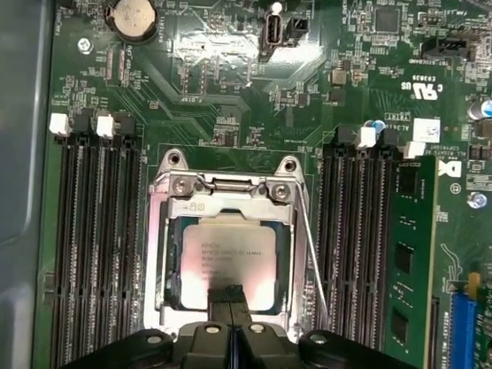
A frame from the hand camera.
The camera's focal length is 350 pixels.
<question>Set the gripper width for the coin battery at pixel <131, 16>: how wide is it in cm? Format: JSON</question>
<answer>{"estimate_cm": 2.4}</answer>
<question>At what distance from the camera does the green memory stick at pixel <408, 263> appear in cm? Format: JSON</question>
<answer>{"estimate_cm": 14.9}</answer>
<question>What's the range from the camera to the silvery cpu cover at pixel <222, 198> in cm? Format: JSON</question>
<answer>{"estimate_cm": 16.3}</answer>
